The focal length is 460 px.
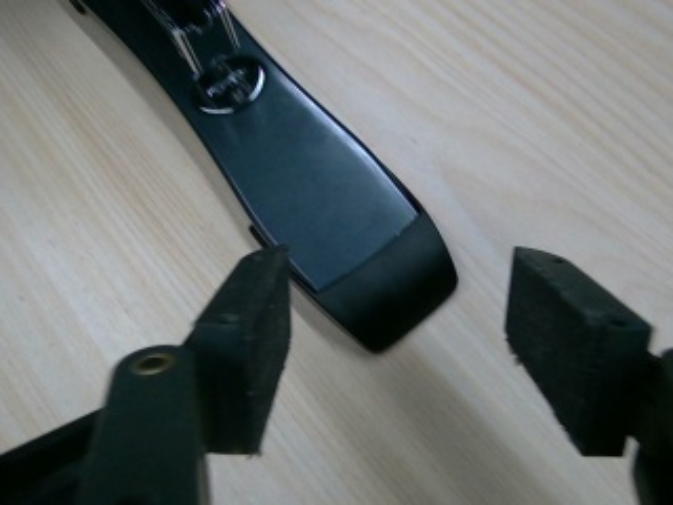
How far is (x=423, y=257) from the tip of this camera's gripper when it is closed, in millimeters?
37

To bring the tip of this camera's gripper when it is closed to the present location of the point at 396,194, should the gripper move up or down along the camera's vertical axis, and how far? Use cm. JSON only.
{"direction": "up", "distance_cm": 2.6}

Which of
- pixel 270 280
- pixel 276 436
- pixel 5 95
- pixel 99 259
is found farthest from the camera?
pixel 5 95

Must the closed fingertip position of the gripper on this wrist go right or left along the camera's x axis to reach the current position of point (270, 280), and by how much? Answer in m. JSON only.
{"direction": "left", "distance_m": 0.027}

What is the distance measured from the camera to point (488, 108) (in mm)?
175

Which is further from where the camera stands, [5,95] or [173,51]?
[5,95]

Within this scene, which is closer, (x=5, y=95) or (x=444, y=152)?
(x=444, y=152)

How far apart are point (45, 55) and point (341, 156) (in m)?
0.141

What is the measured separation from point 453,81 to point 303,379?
12.8 centimetres

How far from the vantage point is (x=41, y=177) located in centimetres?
18.0

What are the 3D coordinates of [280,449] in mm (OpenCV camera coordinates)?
(-17, 61, 144)

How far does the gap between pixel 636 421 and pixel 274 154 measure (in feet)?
0.420

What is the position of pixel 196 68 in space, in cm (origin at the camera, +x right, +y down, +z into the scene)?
(-4.5, -6.0, 15.1)

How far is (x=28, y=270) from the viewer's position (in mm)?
169

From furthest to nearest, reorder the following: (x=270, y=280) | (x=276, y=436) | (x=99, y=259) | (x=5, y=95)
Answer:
(x=5, y=95) → (x=99, y=259) → (x=276, y=436) → (x=270, y=280)

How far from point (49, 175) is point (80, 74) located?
0.152 feet

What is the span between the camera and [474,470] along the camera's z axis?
0.137m

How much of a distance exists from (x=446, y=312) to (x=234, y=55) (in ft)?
0.396

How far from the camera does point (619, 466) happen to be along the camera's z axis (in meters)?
0.134

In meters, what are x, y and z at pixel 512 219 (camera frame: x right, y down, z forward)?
(0.063, -0.012, 0.161)

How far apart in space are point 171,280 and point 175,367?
0.104 meters

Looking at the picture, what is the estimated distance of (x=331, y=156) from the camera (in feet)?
0.512

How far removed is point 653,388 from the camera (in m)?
0.064

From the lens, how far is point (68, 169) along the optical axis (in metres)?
0.180

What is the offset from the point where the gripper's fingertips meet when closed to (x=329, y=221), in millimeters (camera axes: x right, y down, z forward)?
(-17, -16, 38)

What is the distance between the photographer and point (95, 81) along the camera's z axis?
192 mm

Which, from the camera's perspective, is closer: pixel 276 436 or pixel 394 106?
pixel 276 436
